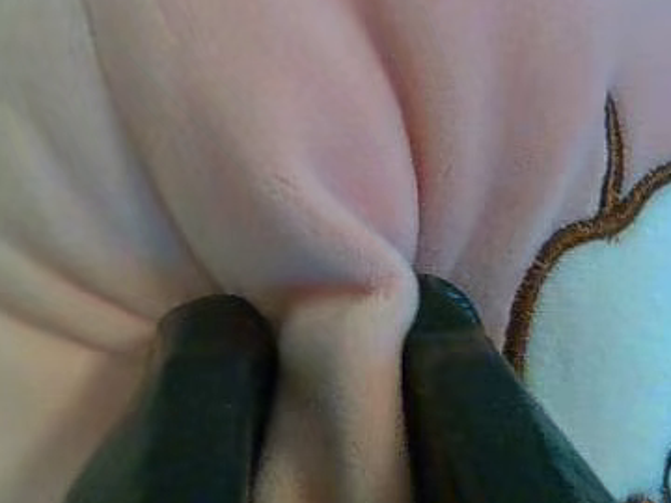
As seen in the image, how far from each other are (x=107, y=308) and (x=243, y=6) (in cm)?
4.0

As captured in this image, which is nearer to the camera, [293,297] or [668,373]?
[293,297]

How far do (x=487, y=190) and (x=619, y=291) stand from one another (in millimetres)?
27

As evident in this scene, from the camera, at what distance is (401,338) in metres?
0.079

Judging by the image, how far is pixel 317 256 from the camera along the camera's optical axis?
0.082 metres

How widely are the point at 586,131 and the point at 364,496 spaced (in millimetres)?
59

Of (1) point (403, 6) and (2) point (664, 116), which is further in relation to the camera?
(2) point (664, 116)

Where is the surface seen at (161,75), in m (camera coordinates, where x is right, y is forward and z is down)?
(-0.019, 0.082, -0.019)

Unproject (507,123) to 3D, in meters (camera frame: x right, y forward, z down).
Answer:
(0.021, 0.096, -0.016)

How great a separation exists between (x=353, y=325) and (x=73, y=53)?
4.5 cm

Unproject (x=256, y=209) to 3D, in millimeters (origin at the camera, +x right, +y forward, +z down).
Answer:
(-9, 82, -5)

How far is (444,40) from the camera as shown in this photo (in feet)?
0.294

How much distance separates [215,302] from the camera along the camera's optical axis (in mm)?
86

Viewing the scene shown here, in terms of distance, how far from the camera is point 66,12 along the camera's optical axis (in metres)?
0.084

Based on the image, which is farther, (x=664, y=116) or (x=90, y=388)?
(x=664, y=116)

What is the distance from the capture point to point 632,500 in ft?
0.346

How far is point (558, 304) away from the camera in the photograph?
0.103 meters

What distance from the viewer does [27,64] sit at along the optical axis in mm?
88

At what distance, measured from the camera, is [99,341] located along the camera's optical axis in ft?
0.305

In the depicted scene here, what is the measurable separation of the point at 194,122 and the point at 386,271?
0.086 ft
